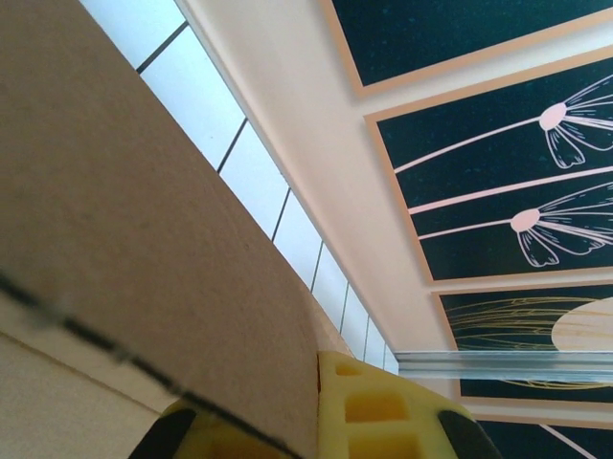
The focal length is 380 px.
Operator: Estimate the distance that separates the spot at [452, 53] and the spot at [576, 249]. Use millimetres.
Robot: Around 326 millimetres.
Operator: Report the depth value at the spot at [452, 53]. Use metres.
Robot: Somewhere near 0.342 metres.
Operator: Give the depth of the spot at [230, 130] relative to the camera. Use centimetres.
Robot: Approximately 36.0 centimetres.
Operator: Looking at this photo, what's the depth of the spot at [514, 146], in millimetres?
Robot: About 400 millimetres.
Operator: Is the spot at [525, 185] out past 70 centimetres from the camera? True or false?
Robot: False
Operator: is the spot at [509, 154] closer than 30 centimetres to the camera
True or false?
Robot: False
